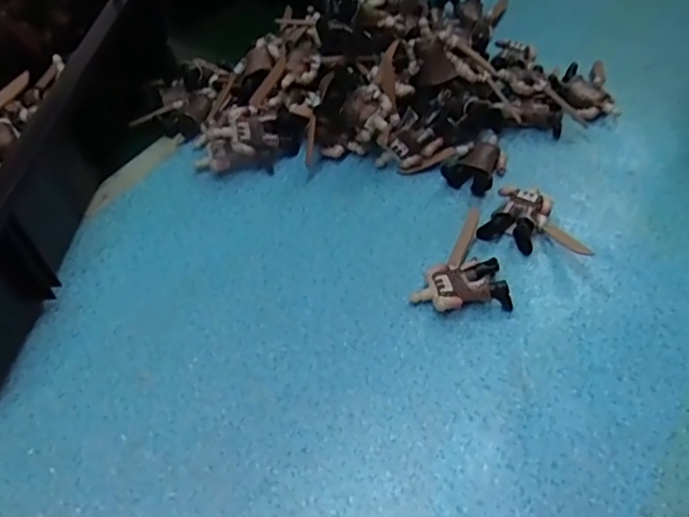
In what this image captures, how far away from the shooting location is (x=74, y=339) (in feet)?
1.198

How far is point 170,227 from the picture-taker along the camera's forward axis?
42.4 cm

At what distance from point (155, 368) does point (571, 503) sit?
24.4cm

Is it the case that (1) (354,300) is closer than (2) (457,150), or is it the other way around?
(1) (354,300)

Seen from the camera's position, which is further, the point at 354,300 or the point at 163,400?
the point at 354,300

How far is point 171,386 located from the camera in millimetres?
344

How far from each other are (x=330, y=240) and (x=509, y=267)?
0.124 m

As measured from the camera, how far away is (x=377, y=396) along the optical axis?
338 millimetres

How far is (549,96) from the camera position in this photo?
1.507ft

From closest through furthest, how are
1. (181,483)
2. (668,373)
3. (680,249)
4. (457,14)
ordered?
(181,483), (668,373), (680,249), (457,14)

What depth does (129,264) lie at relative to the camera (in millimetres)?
401

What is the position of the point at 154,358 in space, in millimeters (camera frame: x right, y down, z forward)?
(-117, 62, 355)

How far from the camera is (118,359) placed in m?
0.356

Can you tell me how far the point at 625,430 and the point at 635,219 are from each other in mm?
161

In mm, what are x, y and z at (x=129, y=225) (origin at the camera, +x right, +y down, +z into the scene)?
(-158, -24, 422)

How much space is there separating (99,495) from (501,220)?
0.297 m

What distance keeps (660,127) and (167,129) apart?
400 millimetres

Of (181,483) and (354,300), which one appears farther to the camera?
(354,300)

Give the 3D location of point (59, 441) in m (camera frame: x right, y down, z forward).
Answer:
(-0.161, 0.104, 0.324)

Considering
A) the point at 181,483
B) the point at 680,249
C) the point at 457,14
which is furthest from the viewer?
the point at 457,14

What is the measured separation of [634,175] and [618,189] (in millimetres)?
21

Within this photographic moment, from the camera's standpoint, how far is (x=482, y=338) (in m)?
0.358

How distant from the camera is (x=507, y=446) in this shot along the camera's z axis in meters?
0.316
